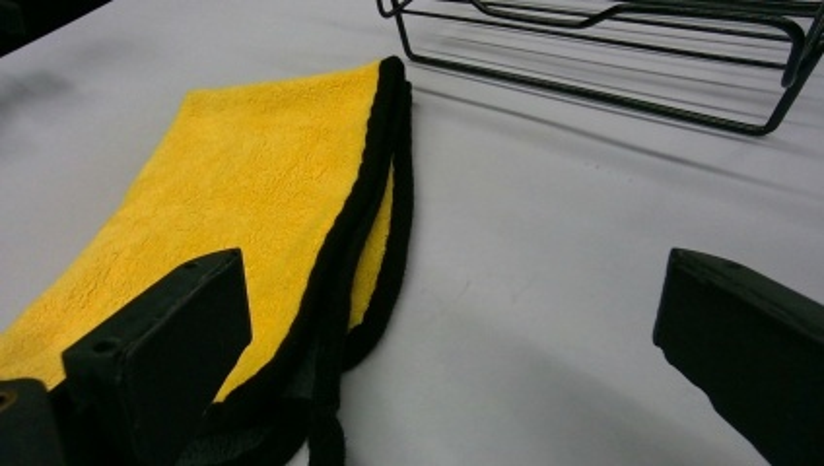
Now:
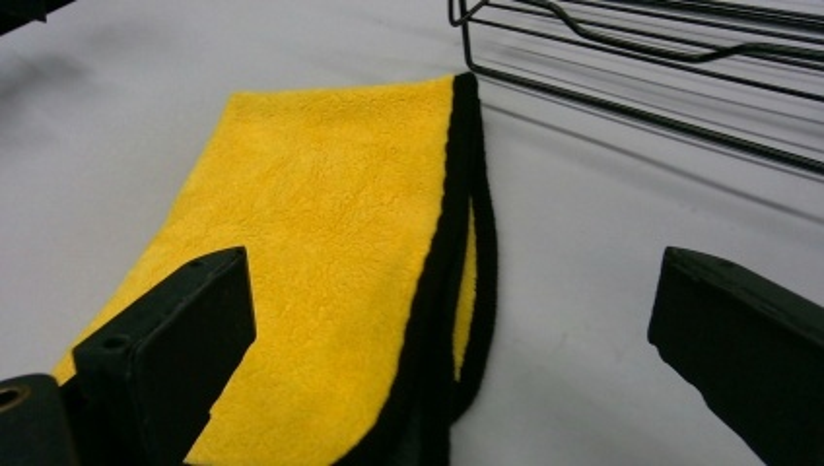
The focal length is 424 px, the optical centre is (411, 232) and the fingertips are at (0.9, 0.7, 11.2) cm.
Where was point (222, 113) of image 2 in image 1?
[178, 110]
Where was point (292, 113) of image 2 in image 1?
[240, 105]
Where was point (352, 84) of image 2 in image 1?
[295, 76]
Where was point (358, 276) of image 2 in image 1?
[281, 239]
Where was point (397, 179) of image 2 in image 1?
[326, 155]
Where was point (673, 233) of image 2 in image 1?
[578, 189]
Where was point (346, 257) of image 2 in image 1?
[273, 224]
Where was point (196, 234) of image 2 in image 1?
[145, 214]
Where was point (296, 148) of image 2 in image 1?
[241, 135]
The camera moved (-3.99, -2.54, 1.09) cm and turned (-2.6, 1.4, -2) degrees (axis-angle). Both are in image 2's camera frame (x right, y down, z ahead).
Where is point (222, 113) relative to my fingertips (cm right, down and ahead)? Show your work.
Same point in image 1: (178, 110)
Lens distortion: small
Without the rotation = (178, 110) rotated by (2.6, -1.4, 2) degrees = (166, 78)
Parallax in x = 166 − 222 = -56 px
Pixels from centre = 166 − 411 = -245 px
Depth = (focal length × move right − pixels from centre × move ahead) / parallax = (424 × (-3.99) − (-245) × 1.09) / (-56) = (-1691.76 − (-267.05)) / (-56) = -1424.71 / (-56) = 25.4 cm
Right of the camera = (x − centre x) × depth / focal length = (222 − 411) × 25.4 / 424 = -11.3 cm
Down from the camera = (y − centre y) × depth / focal length = (113 − 232) × 25.4 / 424 = -7.1 cm
From the fingertips = (right, down, depth) − fingertips = (-11.3, -7.1, 25.4) − (0.9, 0.7, 11.2) = (-12.2, -7.8, 14.2) cm
Is that point where the fingertips would close? no
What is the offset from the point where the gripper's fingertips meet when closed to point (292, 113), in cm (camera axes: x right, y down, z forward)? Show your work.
Same point in image 1: (240, 105)
Lens distortion: small
Without the rotation = (240, 105) rotated by (2.6, -1.4, 2) degrees = (230, 76)
Parallax in x = 230 − 292 = -62 px
Pixels from centre = 230 − 411 = -181 px
Depth = (focal length × move right − pixels from centre × move ahead) / parallax = (424 × (-3.99) − (-181) × 1.09) / (-62) = (-1691.76 − (-197.29)) / (-62) = -1494.47 / (-62) = 24.1 cm
Right of the camera = (x − centre x) × depth / focal length = (292 − 411) × 24.1 / 424 = -6.8 cm
Down from the camera = (y − centre y) × depth / focal length = (113 − 232) × 24.1 / 424 = -6.8 cm
From the fingertips = (right, down, depth) − fingertips = (-6.8, -6.8, 24.1) − (0.9, 0.7, 11.2) = (-7.7, -7.5, 12.9) cm
Is that point where the fingertips would close? no
